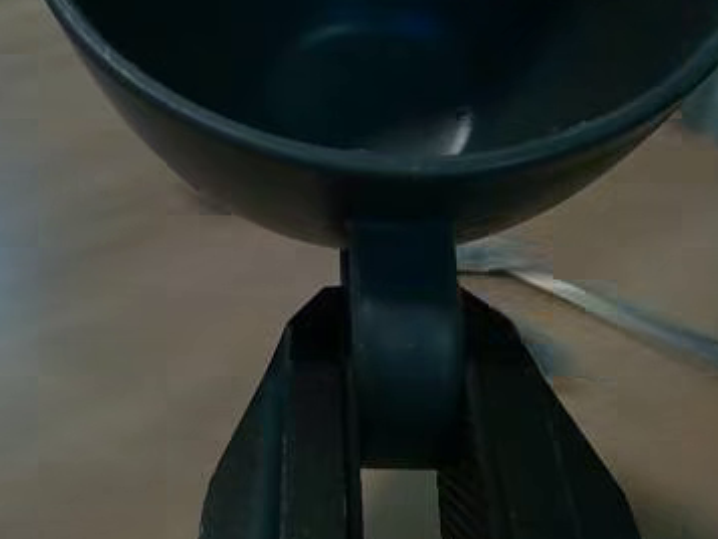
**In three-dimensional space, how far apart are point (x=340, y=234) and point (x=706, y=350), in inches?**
About 6.2 in.

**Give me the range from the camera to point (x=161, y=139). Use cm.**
About 8.8 cm.

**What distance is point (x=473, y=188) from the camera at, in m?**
About 0.082 m.

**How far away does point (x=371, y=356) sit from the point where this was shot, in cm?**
About 8.2 cm.

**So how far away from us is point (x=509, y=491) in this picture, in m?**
About 0.072 m.

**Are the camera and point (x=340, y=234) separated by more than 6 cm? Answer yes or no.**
Yes.

